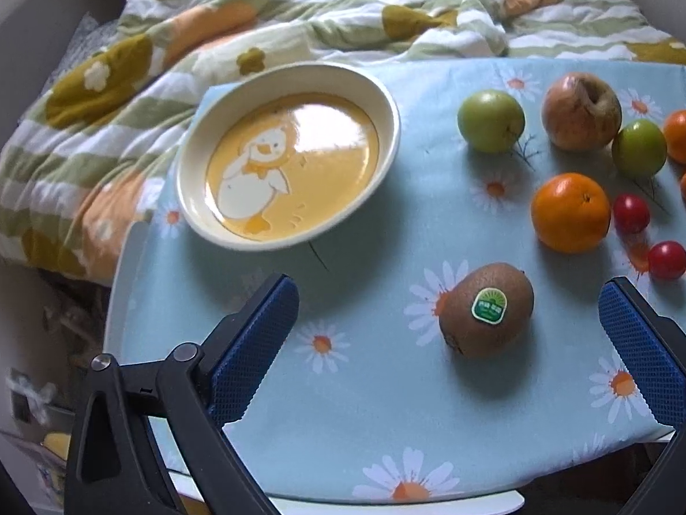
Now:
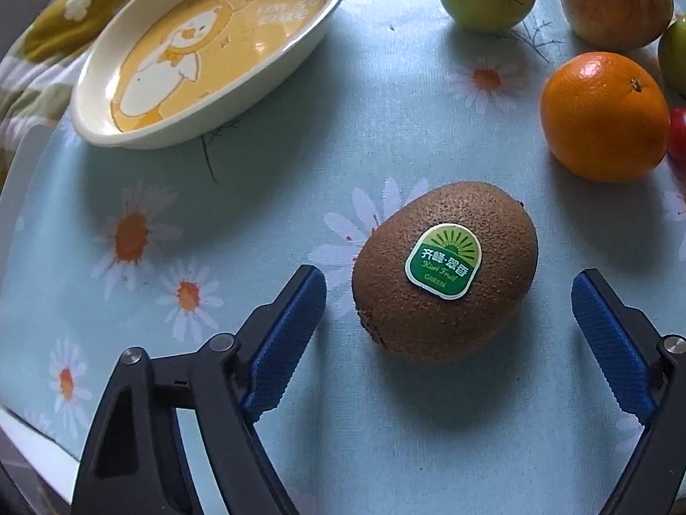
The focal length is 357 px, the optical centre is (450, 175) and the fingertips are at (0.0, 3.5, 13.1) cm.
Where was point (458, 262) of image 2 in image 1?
[496, 306]
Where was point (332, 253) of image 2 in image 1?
[418, 307]
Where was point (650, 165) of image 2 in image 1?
[601, 237]
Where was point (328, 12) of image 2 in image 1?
[391, 154]
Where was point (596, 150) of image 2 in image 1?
[565, 236]
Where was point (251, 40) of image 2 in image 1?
[327, 164]
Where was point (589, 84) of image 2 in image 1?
[558, 200]
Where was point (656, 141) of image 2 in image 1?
[598, 229]
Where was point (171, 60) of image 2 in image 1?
[257, 172]
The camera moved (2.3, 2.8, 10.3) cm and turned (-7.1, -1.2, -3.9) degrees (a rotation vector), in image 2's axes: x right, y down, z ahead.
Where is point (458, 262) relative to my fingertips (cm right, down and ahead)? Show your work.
Match in image 1: (496, 306)
Lens distortion: small
Corrected for the turn = (496, 306) rotated by (7.1, 1.2, 3.9) degrees = (495, 261)
Disparity in x = 495 - 458 = 37 px
Pixels from centre = 495 - 450 = 45 px
Depth = (focal length * move right - pixels from centre * move ahead) / disparity = (357 * 2.3 - 45 * 10.3) / 37 = (821.1 - 463.5) / 37 = 357.6 / 37 = 9.7 cm
Right of the camera = (x - centre x) * depth / focal length = (458 - 450) * 9.7 / 357 = 0.2 cm
Down from the camera = (y - centre y) * depth / focal length = (262 - 175) * 9.7 / 357 = 2.4 cm
Offset = (right, down, depth) - fingertips = (0.2, 2.4, 9.7) - (0.0, 3.5, 13.1) = (0.2, -1.1, -3.4) cm
Between the fingers? no
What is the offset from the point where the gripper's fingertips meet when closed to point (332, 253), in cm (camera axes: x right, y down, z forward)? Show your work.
Match in image 1: (418, 307)
Lens distortion: small
Corrected for the turn = (418, 307) rotated by (7.1, 1.2, 3.9) degrees = (419, 256)
Disparity in x = 419 - 332 = 87 px
Pixels from centre = 419 - 450 = -31 px
Depth = (focal length * move right - pixels from centre * move ahead) / disparity = (357 * 2.3 - (-31) * 10.3) / 87 = (821.1 - (-319.3)) / 87 = 1140.4 / 87 = 13.1 cm
Right of the camera: about -4.6 cm
Down from the camera: about 3.0 cm
Offset = (right, down, depth) - fingertips = (-4.6, 3.0, 13.1) - (0.0, 3.5, 13.1) = (-4.6, -0.5, 0.0) cm
Between the fingers? maybe
